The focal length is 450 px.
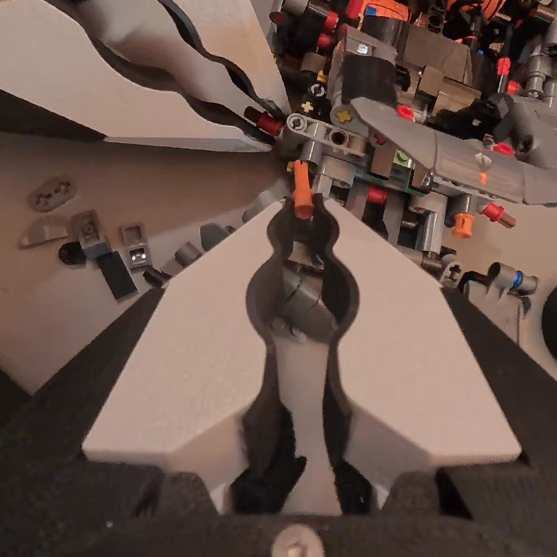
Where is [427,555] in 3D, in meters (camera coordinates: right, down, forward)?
(0.017, 0.030, 0.051)

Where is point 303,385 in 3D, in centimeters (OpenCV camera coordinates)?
(1.0, 3.9, 17.3)

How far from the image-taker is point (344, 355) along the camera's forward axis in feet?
0.262

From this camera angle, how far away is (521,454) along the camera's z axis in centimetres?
6.4

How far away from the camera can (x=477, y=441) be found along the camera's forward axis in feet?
0.216

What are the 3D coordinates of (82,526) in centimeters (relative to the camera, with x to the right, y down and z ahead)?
(-2.4, 3.0, 5.9)

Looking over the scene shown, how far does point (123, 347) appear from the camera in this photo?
83 mm

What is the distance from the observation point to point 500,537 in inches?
2.06

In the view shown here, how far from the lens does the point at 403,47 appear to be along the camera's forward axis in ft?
0.494

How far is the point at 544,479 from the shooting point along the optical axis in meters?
0.061

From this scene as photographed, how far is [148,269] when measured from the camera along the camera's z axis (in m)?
0.166

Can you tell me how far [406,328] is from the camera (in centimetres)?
8.4
